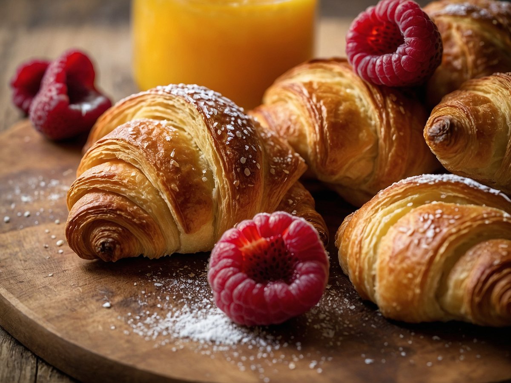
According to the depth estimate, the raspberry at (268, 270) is 21.3 centimeters from the camera.
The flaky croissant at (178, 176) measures 5.7 centimeters across.
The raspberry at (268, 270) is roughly 2.6 centimeters across.
